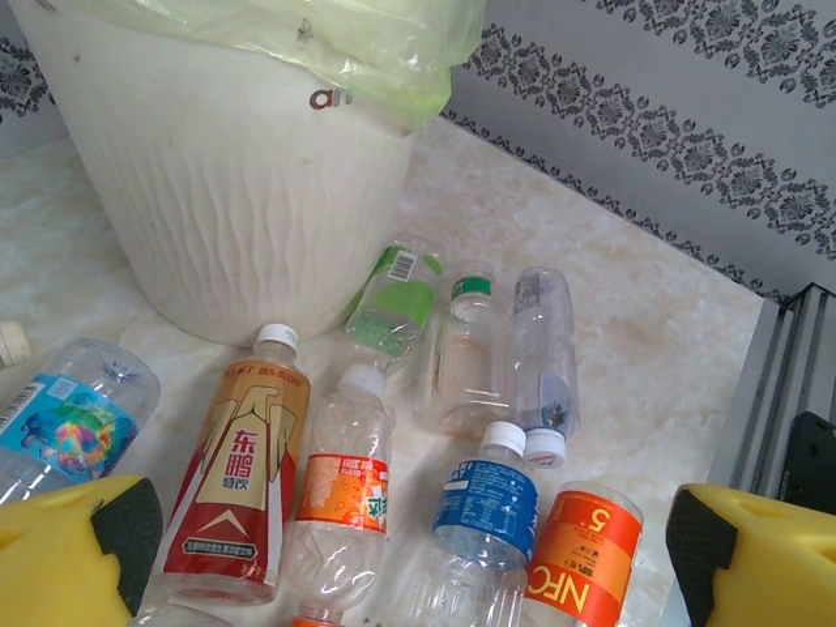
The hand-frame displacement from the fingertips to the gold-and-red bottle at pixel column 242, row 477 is 9.8 centimetres to the left, 14.0 centimetres down and 15.5 centimetres forward.
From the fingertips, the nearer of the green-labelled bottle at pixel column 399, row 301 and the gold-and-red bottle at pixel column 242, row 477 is the gold-and-red bottle.
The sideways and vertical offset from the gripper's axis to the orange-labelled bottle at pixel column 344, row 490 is 4.1 centimetres to the left and 15.8 centimetres down.
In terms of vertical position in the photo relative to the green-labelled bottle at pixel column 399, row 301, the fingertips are further down.
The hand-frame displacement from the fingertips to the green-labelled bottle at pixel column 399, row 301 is 1.1 centimetres to the left, 9.5 centimetres down and 30.2 centimetres forward.
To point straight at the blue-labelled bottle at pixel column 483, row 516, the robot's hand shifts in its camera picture down.
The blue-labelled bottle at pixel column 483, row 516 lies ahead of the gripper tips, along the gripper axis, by 15.7 centimetres.
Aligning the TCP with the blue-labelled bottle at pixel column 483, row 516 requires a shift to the right.
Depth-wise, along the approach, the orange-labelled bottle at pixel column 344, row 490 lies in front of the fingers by 16.4 centimetres.
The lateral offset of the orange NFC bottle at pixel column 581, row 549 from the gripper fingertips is 10.3 centimetres to the right.
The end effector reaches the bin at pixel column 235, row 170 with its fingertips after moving 9.8 centimetres to the left, 2.1 centimetres up and 22.0 centimetres forward.
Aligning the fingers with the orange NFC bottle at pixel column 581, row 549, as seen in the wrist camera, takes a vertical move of 19.1 centimetres down.
